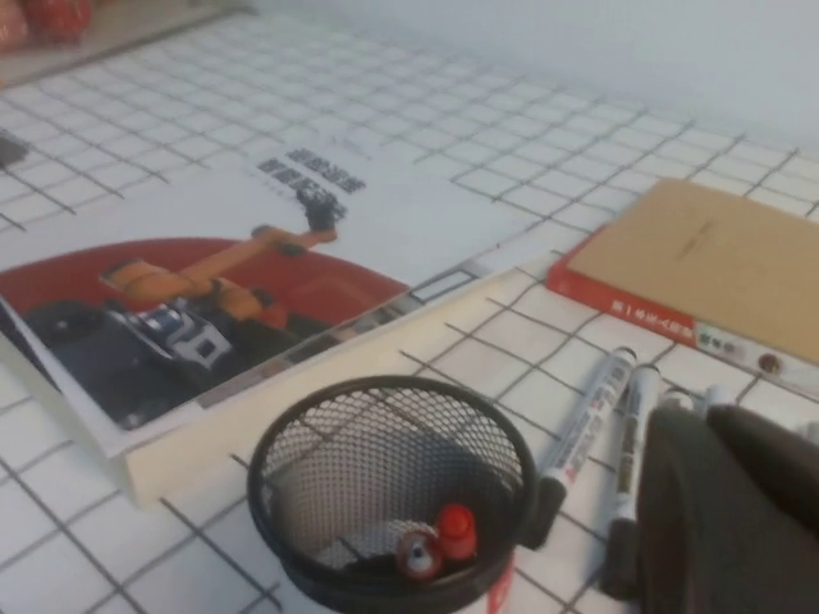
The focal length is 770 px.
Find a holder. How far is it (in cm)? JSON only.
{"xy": [301, 481], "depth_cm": 27.1}
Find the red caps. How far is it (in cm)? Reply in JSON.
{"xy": [454, 530], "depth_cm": 25.6}
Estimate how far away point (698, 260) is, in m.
0.496
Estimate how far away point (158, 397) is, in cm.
36.9
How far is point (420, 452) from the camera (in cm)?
28.7
